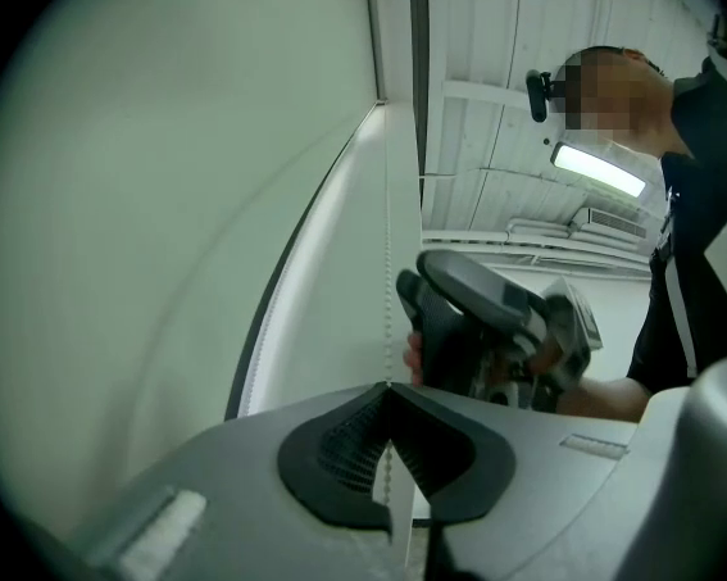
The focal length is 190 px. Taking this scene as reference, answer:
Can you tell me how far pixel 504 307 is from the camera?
0.365ft

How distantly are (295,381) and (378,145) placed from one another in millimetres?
639

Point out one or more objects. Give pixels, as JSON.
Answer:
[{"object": "thin white beaded cord", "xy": [387, 307]}]

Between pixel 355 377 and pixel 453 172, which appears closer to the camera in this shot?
pixel 355 377

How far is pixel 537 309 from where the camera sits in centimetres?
11.5

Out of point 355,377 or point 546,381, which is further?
point 355,377

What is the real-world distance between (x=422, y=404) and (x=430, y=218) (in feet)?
5.96

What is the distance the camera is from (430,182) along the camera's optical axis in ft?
4.42

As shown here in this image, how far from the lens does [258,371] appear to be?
231 millimetres

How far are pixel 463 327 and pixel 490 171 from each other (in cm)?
179.9

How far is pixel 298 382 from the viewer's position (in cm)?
21.9

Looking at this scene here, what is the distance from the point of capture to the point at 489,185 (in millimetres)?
1382

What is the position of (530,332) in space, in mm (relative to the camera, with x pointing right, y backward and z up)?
(122, -111, -32)

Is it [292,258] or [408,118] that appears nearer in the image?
[292,258]

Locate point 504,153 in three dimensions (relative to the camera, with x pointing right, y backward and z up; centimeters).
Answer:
(108.7, -110.7, 110.0)

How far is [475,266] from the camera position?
120mm

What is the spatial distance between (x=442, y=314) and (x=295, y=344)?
0.19 metres

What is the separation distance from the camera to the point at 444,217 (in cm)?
180.5
